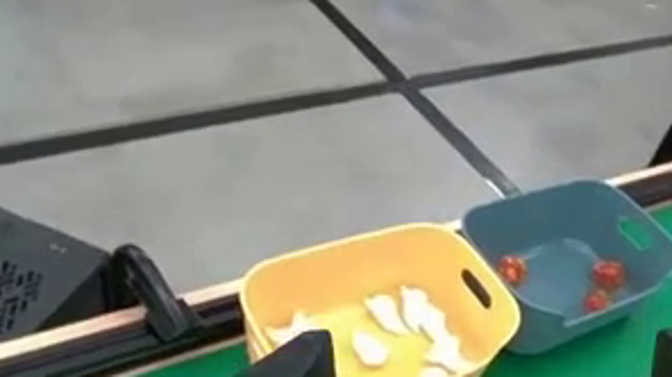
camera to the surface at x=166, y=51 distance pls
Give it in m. ~2.17 metres.
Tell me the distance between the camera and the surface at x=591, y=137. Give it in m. ~2.15 metres.
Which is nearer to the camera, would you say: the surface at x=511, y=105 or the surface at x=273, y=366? The surface at x=273, y=366.
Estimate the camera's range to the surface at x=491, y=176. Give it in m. ~1.95 metres.
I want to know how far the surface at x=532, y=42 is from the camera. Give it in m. ~2.57 metres.
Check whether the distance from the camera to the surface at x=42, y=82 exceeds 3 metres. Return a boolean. False
